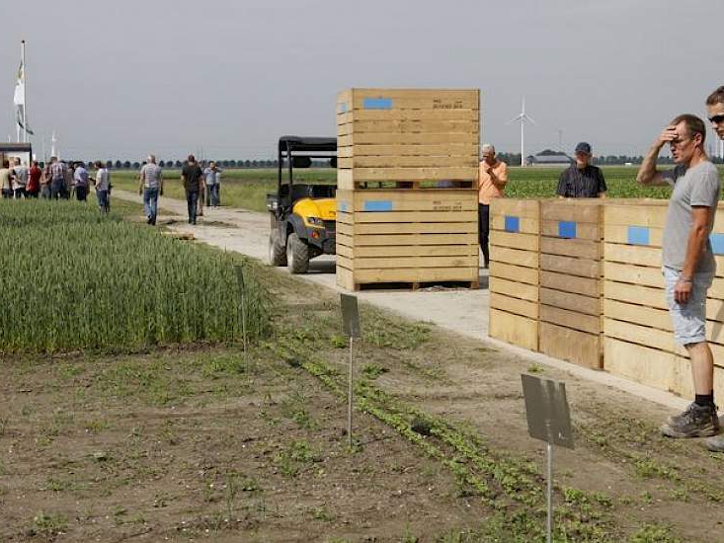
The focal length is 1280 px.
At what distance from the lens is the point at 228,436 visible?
7.89m

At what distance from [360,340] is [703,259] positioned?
4.92 meters

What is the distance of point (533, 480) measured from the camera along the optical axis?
6.64 m

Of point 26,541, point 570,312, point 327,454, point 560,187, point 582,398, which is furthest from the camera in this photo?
point 560,187

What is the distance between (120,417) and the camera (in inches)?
339

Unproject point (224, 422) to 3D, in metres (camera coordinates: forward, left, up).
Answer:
(8.37, 0.89, -0.98)

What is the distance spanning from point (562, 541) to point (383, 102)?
11.8 metres

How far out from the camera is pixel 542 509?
19.8ft

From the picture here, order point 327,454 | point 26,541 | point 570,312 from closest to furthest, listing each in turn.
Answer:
point 26,541, point 327,454, point 570,312

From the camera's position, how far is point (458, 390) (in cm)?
947

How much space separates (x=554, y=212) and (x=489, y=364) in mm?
1415

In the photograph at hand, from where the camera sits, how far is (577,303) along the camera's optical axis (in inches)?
415

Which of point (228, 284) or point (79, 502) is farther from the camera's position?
point (228, 284)

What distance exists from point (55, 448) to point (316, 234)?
1198 cm

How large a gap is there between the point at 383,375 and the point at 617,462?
3.31m

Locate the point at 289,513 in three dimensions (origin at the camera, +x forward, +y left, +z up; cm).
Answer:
(612, 34, -116)

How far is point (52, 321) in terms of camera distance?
37.7ft

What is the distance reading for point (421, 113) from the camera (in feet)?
55.0

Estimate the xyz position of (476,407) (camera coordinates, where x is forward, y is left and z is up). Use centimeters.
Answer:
(879, -79, -93)

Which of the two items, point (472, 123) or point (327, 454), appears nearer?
point (327, 454)

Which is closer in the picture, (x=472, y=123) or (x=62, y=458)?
(x=62, y=458)

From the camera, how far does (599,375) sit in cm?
1009

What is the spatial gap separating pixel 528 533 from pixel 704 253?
8.94ft
